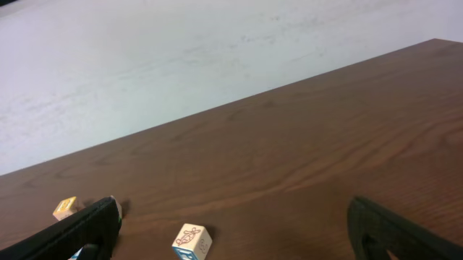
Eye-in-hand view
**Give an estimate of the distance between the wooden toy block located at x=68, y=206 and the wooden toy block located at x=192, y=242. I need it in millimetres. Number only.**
257

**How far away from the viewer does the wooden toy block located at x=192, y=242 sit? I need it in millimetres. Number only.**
256

